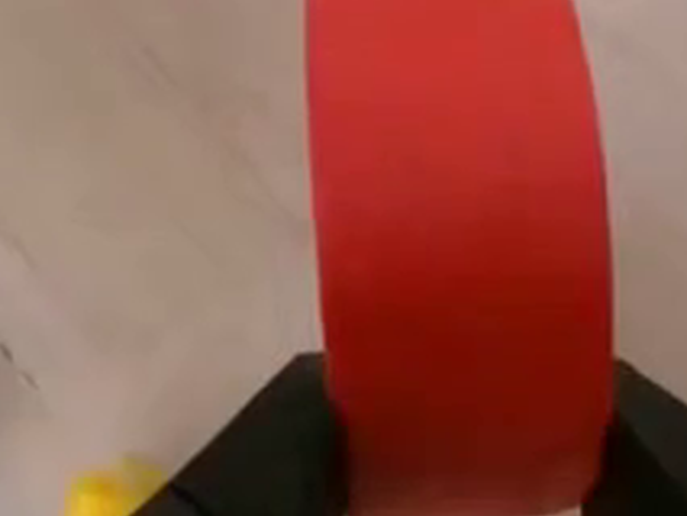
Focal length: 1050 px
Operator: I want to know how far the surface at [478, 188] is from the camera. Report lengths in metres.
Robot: About 0.082 meters.
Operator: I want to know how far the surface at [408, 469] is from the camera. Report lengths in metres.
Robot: About 0.089 meters.
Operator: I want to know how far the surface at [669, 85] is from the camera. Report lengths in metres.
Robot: About 0.172 meters.
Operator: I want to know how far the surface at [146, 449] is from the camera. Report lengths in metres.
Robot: About 0.197 meters.
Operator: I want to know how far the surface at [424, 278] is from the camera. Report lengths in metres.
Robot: About 0.082 meters.
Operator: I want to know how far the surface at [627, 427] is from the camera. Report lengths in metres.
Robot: About 0.086 meters.
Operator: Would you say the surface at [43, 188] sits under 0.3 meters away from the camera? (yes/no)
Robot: Yes.
